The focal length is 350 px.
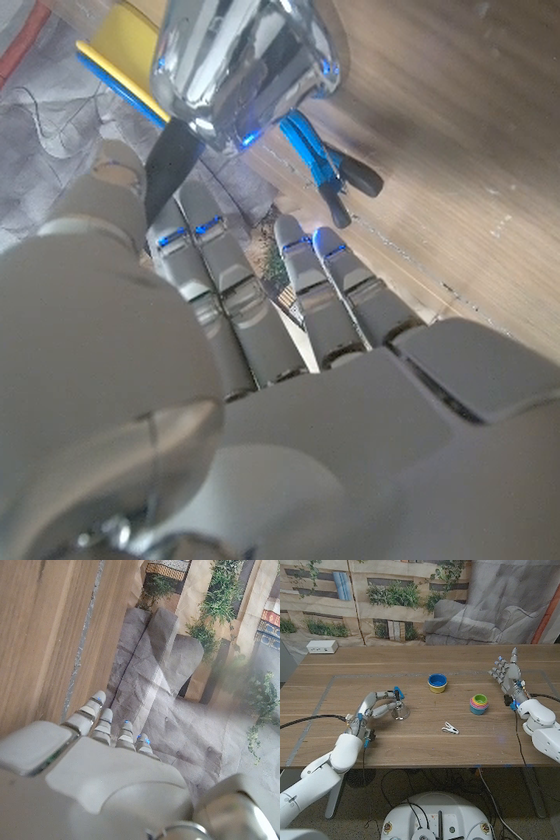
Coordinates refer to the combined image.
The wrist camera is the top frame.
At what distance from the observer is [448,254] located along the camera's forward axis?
0.806ft

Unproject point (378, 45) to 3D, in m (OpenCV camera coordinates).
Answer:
(0.030, -0.065, 0.107)

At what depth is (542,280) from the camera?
0.172 meters

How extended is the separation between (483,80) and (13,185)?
2.908ft

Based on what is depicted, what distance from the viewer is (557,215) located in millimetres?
117

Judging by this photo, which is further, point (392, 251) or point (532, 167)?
point (392, 251)

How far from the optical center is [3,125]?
73.3cm

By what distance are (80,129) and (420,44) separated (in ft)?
2.569

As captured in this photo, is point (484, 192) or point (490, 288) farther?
point (490, 288)

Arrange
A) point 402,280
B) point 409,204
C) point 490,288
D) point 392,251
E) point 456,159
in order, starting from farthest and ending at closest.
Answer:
1. point 402,280
2. point 392,251
3. point 490,288
4. point 409,204
5. point 456,159

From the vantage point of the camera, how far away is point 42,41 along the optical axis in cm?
72.5

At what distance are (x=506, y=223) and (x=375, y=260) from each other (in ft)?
1.295

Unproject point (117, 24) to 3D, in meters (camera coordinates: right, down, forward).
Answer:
(-0.121, -0.174, 0.263)

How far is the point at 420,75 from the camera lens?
0.349 ft

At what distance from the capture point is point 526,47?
0.075 meters

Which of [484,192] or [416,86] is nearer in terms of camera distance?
[416,86]

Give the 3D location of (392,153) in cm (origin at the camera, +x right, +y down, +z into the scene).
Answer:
(5.4, -5.5, 16.7)

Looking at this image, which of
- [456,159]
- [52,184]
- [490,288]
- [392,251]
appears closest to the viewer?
[456,159]

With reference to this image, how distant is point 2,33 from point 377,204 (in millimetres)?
906

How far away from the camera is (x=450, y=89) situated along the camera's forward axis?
10.2 centimetres

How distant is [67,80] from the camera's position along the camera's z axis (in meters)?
0.715

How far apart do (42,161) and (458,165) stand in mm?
823

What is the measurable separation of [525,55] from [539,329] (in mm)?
229
